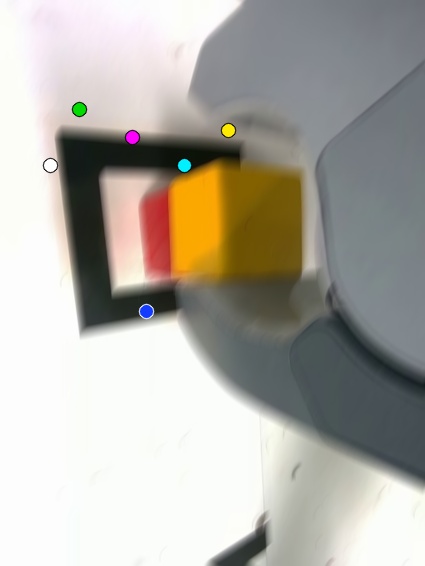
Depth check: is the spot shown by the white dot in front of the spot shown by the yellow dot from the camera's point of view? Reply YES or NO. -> YES.
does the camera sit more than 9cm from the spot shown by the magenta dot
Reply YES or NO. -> YES.
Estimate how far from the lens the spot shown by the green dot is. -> That's 16.6cm.
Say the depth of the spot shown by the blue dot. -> Maybe 19.1cm.
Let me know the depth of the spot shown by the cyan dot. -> I'd say 19.6cm.
